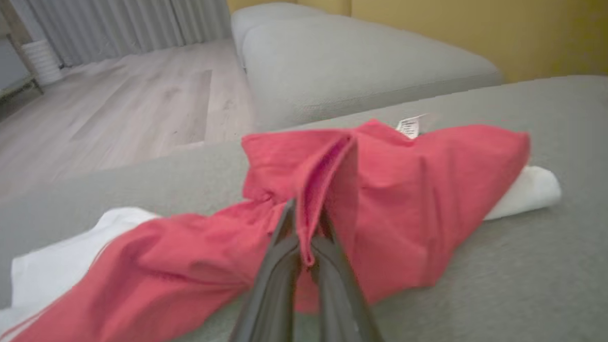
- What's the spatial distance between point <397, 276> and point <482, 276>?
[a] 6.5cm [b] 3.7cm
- [a]
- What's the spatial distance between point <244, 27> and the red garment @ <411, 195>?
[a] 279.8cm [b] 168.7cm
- [b]
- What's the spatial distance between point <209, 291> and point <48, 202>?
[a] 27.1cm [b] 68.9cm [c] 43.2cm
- [a]
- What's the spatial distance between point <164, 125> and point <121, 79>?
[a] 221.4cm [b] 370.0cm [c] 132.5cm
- [c]
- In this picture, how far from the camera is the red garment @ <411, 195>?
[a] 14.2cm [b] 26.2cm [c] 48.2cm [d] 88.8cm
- [a]
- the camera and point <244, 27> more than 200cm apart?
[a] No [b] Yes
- [a]
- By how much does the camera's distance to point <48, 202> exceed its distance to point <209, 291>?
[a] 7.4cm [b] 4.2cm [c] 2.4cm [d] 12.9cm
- [d]
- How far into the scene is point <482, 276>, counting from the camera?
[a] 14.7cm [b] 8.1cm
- [a]
